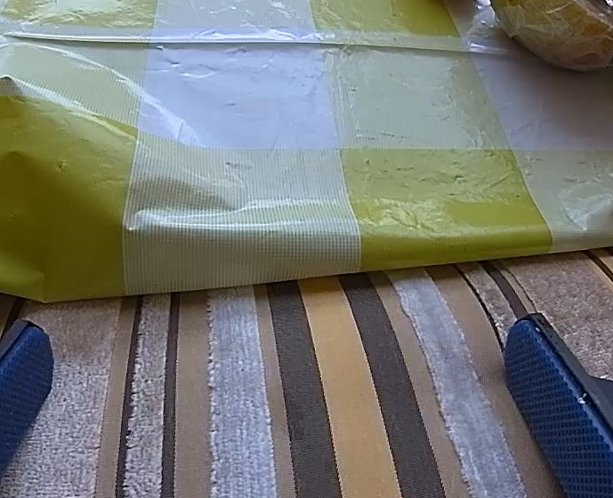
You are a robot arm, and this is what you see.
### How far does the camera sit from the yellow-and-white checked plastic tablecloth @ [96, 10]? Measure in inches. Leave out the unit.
6.9

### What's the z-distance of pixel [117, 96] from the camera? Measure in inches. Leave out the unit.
5.9

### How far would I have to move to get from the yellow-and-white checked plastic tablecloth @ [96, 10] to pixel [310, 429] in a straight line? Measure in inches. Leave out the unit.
6.2

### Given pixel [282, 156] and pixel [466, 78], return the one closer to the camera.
pixel [282, 156]

